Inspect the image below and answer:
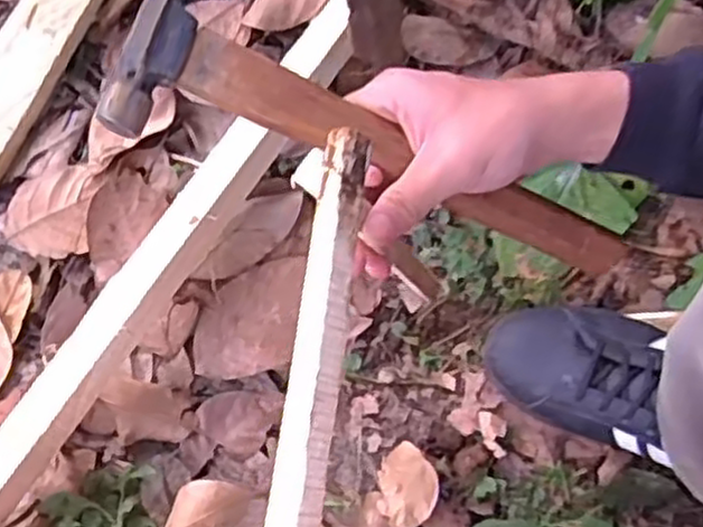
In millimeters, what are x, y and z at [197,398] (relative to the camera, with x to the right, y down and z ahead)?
(-127, 112, 652)

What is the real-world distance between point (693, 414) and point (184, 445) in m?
0.373

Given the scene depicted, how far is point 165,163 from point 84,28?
15.7 cm

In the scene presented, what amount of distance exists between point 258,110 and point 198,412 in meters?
0.320

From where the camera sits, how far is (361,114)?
415mm

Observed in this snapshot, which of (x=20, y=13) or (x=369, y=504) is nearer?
(x=369, y=504)

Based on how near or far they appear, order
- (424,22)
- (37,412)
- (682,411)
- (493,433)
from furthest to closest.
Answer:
1. (424,22)
2. (493,433)
3. (37,412)
4. (682,411)

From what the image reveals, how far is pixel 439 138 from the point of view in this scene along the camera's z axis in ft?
1.322

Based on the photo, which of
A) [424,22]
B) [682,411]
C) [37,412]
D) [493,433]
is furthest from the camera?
[424,22]

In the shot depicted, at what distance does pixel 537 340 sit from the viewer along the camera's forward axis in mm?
635

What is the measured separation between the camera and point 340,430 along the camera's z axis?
656 millimetres

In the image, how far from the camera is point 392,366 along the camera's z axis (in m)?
0.673

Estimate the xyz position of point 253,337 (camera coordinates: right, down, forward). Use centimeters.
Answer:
(-8.1, 6.1, 65.7)

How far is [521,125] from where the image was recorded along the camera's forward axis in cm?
40.6

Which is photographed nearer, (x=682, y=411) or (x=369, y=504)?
(x=682, y=411)

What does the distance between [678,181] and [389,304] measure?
0.283m

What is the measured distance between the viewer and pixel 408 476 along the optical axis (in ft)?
2.021

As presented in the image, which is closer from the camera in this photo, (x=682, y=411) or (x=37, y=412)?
(x=682, y=411)

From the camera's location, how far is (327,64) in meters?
0.674

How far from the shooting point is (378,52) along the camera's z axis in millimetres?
679

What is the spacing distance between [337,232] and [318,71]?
0.379 meters

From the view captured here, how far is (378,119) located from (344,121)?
0.064ft

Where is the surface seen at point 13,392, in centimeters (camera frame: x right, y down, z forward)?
(-27.4, 10.4, 62.7)
